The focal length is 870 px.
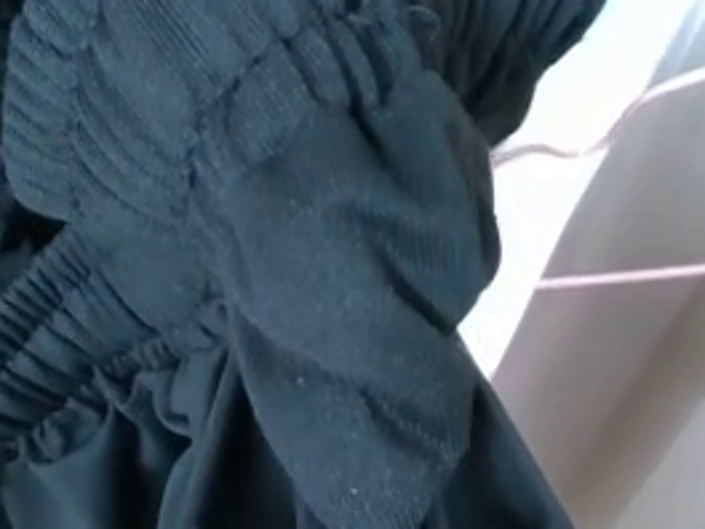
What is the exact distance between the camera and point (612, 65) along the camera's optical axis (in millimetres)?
679

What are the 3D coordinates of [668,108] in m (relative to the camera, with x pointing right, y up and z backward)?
(0.224, 0.110, -0.646)

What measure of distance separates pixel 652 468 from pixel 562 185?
0.28 m

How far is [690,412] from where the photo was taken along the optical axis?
0.75 meters

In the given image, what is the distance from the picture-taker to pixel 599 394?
884 millimetres

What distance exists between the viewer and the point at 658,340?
0.82 m

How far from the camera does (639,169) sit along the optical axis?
0.68 meters

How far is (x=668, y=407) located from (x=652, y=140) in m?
0.26

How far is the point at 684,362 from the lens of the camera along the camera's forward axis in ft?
2.52

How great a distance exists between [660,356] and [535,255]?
0.506ft

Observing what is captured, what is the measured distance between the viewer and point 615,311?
0.80 metres

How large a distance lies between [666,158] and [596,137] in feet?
0.18

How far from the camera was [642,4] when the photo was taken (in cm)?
64.5

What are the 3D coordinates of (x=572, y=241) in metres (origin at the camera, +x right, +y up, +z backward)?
(0.182, 0.018, -0.747)

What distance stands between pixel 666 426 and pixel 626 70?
32.0 cm

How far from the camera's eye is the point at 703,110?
25.63 inches

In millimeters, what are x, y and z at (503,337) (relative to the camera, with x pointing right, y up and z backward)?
(139, -69, -821)
